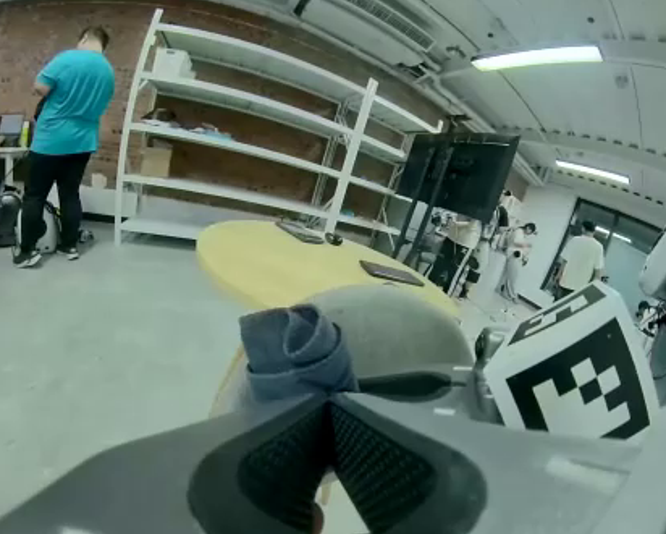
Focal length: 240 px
viewer distance to pixel (147,141) (inches): 73.7
more distant: pixel (248,296) or pixel (296,468): pixel (248,296)
pixel (227,329) depth estimate (inches): 50.7
less depth (pixel (333,280) vs pixel (354,483)): pixel (354,483)
